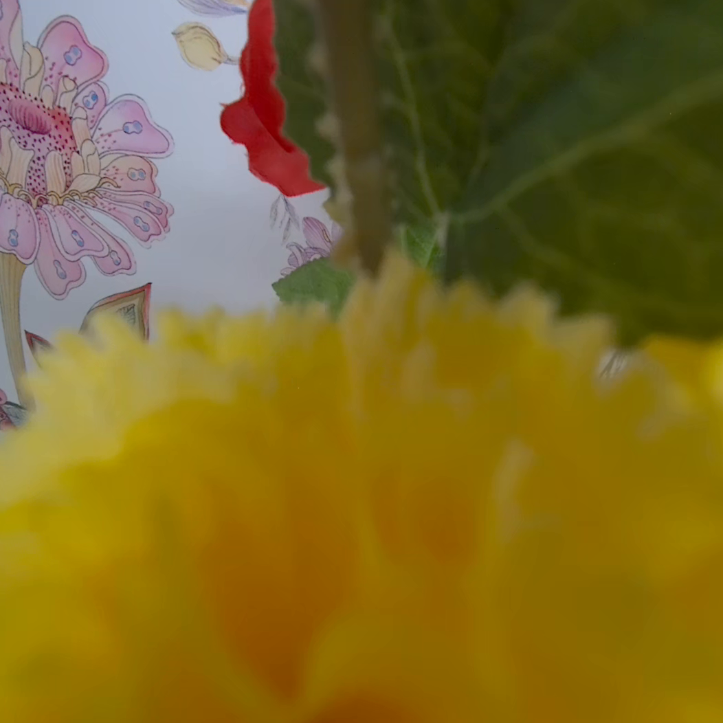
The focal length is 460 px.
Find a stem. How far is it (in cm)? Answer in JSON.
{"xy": [9, 269], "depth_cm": 29.3}
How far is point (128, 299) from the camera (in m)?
0.312
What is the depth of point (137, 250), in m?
0.298
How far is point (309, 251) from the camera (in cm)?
31.3
